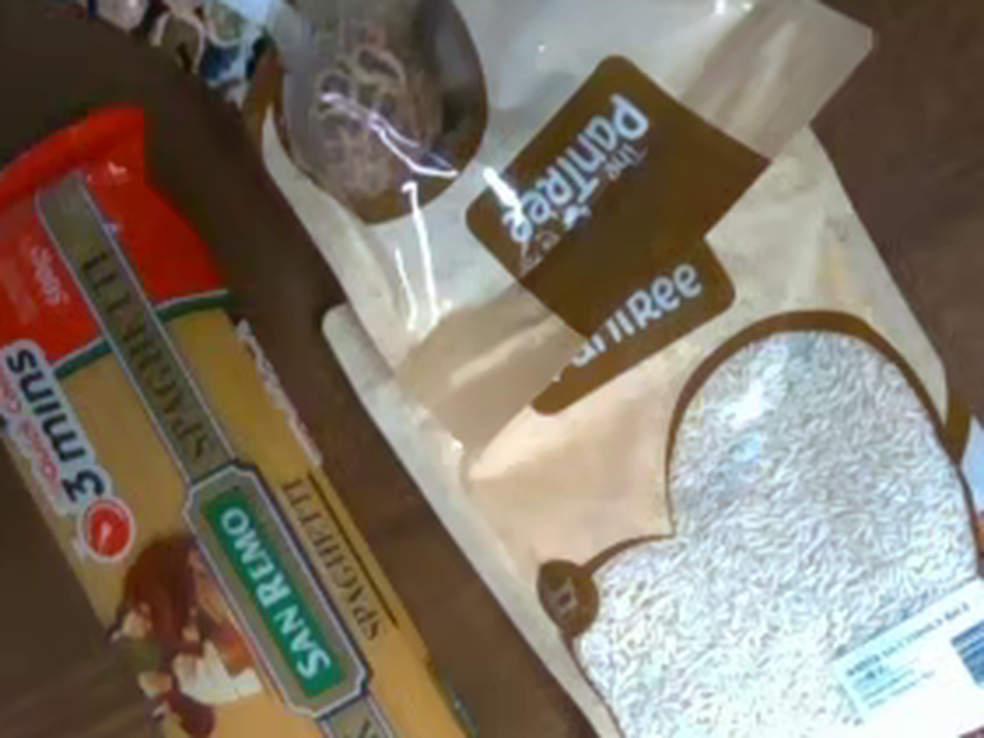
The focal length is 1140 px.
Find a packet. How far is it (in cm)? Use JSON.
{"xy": [61, 278], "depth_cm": 34.2}
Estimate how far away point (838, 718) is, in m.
0.330
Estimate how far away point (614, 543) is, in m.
0.337
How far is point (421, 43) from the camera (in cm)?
32.4
